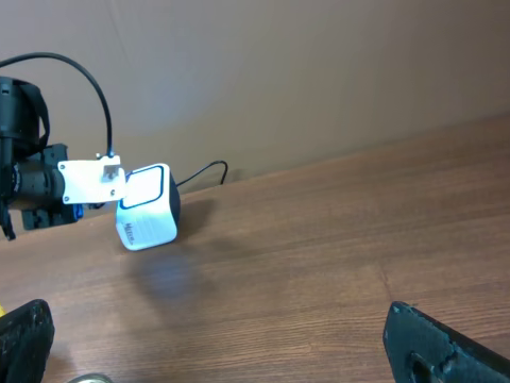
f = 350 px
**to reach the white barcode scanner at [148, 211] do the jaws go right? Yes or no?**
no

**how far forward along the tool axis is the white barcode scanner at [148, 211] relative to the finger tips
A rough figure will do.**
37 cm

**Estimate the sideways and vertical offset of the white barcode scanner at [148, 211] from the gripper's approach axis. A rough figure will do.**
left 11 cm; down 17 cm

